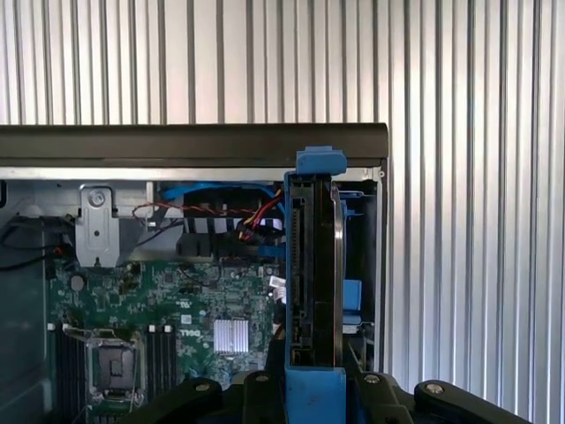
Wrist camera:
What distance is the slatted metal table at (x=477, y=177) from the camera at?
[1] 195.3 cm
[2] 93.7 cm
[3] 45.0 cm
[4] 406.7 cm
3
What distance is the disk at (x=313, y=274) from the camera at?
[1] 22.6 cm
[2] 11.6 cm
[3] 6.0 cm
2
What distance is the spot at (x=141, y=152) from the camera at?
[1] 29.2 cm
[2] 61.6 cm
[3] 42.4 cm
1
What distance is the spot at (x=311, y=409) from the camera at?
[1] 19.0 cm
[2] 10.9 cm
2
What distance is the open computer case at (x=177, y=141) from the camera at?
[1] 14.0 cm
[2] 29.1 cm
2
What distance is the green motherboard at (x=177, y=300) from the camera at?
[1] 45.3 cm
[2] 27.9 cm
1
